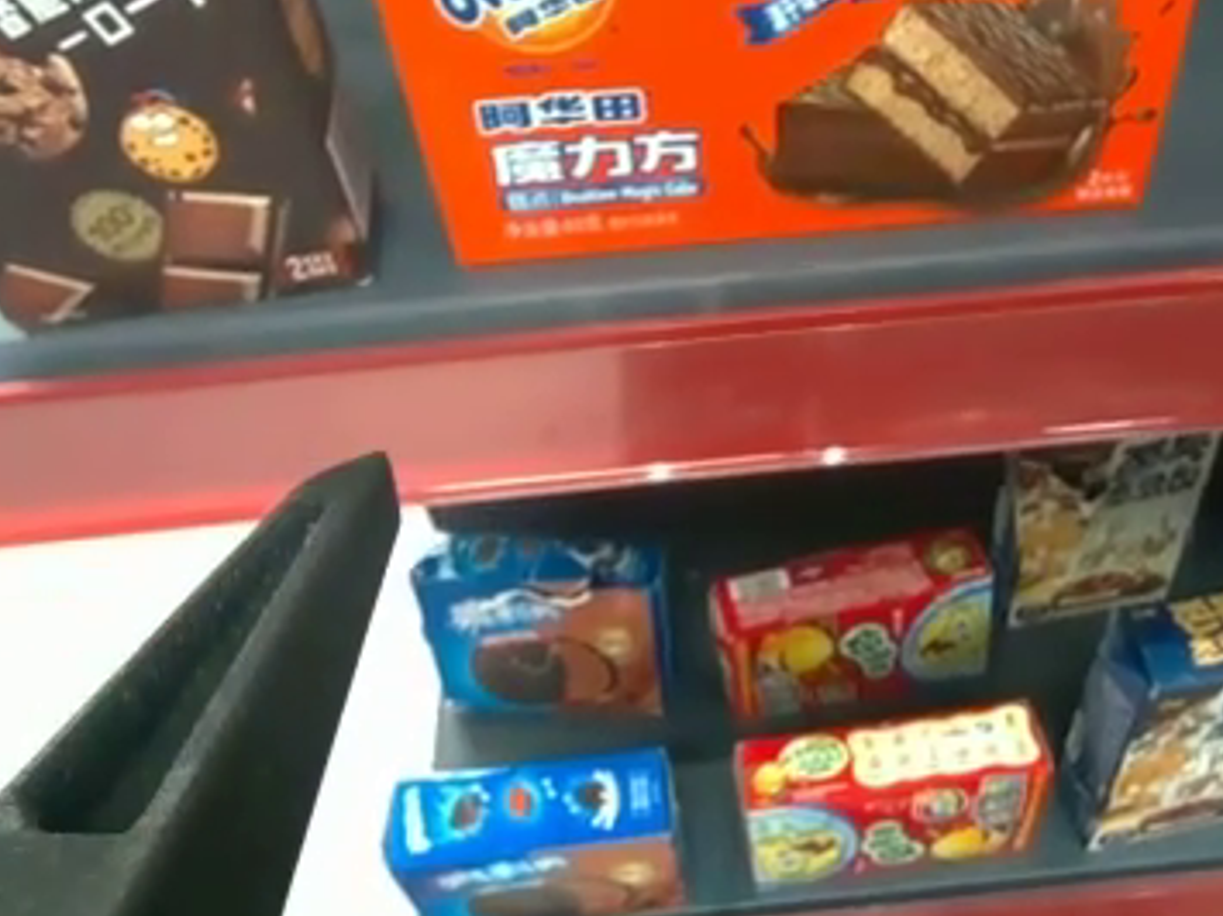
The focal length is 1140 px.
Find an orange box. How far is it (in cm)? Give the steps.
Position in the image: (687, 91)
Edges: (411, 99), (1169, 99)
Apparent size = 1169 − 411 = 758 px
Real size ≈ 17.0 cm
Distance from the camera = focal length × real size / apparent size = 1140 × 17.0 / 758 = 25.6 cm
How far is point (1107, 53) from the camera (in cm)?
24.9
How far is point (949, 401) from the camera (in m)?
0.28
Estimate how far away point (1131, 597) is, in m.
0.68
